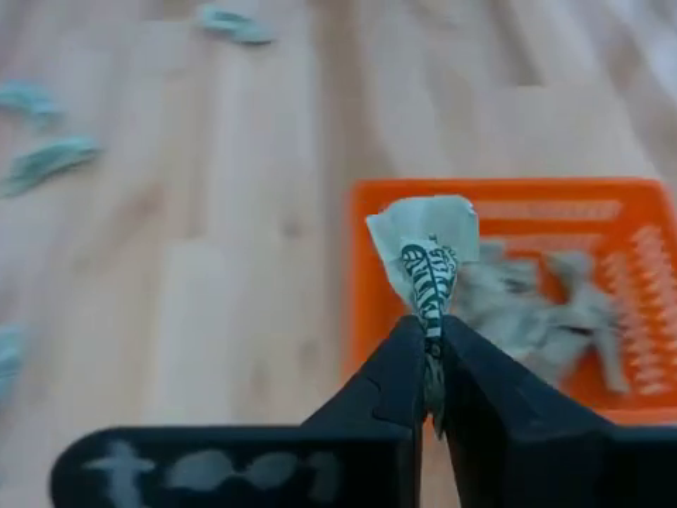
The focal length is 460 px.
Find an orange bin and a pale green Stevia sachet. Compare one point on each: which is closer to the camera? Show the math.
Orange bin: at (607, 218), depth ≈ 23.7 cm
Pale green Stevia sachet: at (71, 150), depth ≈ 28.4 cm
Depths: 23.7 < 28.4
Answer: orange bin
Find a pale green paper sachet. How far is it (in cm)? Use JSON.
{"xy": [425, 230], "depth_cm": 12.4}
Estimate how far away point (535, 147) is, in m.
0.309
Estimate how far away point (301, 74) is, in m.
0.340
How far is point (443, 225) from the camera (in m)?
0.126
